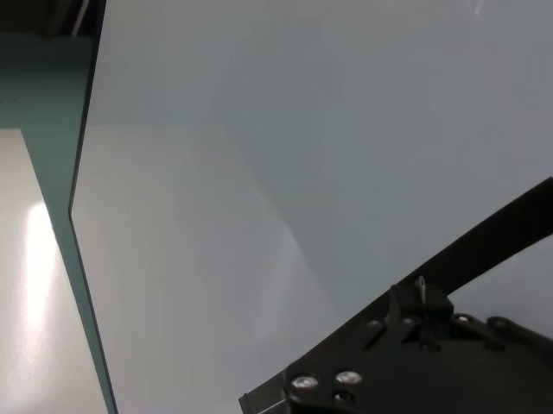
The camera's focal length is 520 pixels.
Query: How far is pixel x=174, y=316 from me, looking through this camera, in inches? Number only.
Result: 19.3
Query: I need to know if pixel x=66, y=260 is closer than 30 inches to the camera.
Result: nope
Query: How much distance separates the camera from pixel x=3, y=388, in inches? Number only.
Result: 40.7
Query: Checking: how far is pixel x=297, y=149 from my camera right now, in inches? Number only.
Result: 11.5
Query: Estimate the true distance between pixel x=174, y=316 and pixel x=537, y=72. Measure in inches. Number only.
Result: 15.4
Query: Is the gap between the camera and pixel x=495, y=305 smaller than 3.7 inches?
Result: nope
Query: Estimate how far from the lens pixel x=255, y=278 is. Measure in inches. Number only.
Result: 13.7
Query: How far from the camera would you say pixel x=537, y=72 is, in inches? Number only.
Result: 7.0
